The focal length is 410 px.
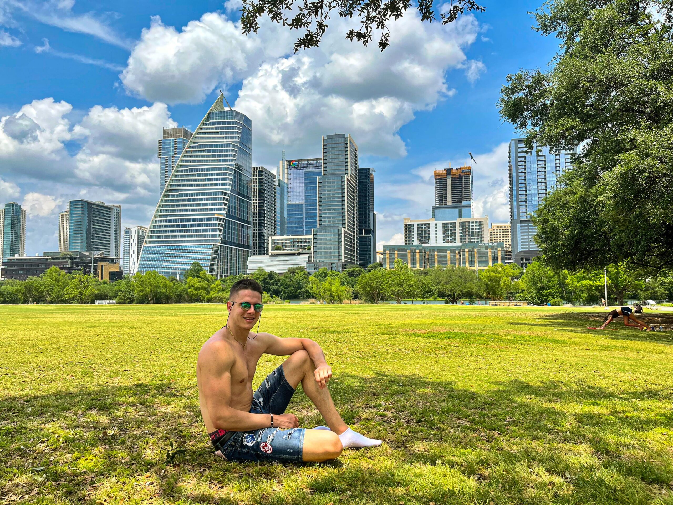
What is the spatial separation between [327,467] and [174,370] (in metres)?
6.92

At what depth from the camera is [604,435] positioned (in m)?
5.05

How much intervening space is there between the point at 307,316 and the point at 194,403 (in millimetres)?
28821

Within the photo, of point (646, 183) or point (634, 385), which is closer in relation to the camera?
point (634, 385)

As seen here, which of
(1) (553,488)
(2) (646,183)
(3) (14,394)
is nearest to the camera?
(1) (553,488)

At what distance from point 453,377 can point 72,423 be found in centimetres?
709

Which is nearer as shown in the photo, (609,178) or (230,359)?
(230,359)

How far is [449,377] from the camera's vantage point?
8961 mm

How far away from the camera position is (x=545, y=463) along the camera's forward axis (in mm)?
4191

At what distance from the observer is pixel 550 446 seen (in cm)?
472

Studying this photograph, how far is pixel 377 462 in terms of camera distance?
4320 millimetres

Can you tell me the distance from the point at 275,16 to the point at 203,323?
2149 cm

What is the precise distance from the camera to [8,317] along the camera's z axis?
31359mm

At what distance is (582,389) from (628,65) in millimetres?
16311

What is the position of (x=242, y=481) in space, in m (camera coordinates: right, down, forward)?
(-0.90, 2.18, 3.90)

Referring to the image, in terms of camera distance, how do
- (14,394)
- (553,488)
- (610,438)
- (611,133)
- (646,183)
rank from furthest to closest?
(611,133), (646,183), (14,394), (610,438), (553,488)

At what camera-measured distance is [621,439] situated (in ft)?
16.0

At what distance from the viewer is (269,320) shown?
28.1 meters

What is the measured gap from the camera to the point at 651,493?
137 inches

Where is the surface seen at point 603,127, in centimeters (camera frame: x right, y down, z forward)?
(1272, -596, 1948)

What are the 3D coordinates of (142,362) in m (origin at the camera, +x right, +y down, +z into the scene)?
(-5.29, 2.99, 11.16)

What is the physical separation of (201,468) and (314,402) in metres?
1.35

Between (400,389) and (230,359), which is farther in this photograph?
(400,389)
